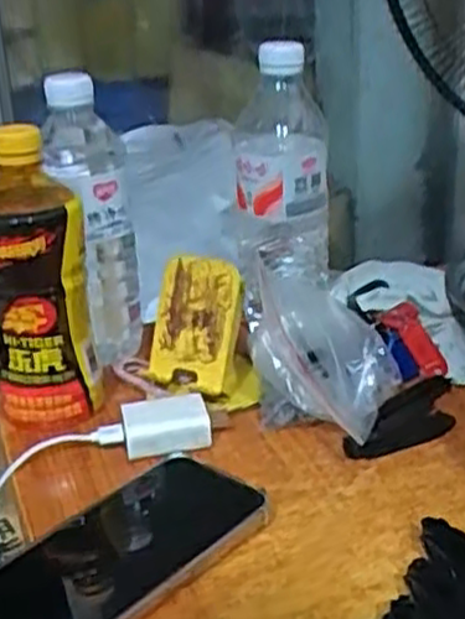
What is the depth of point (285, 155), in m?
0.60
